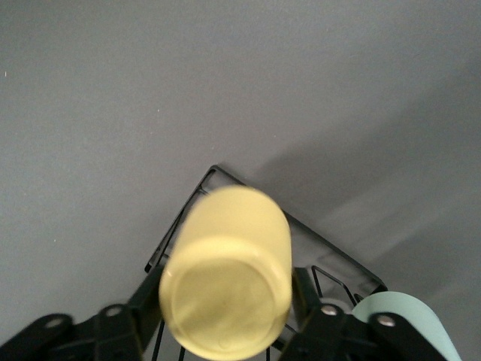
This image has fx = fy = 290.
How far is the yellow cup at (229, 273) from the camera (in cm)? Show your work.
Real size: about 5.8 cm
Endpoints: (162, 273), (291, 273)
Size in the image = 291 - 162 = 129 px
Distance from the camera = focal length * real size / size in the image = 290 * 5.8 / 129 = 13.0 cm
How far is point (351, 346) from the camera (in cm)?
10.1
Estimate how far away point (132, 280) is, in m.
0.310
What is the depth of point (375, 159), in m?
0.282
